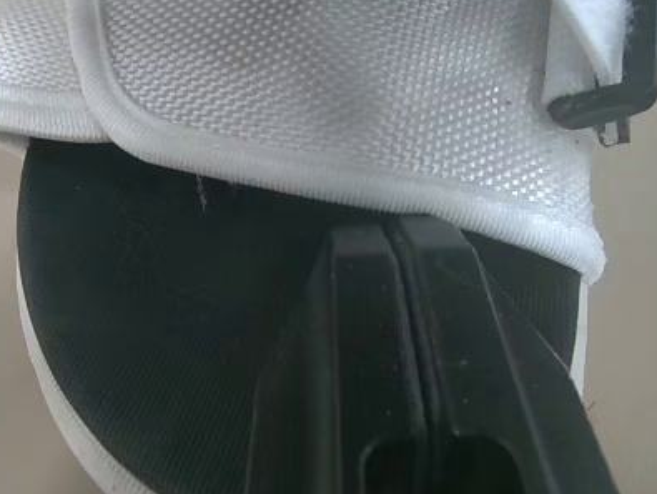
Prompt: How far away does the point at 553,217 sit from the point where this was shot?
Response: 9.6 cm

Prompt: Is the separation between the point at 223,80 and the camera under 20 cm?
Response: Yes

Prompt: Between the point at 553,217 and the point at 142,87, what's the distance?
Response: 6.5 cm

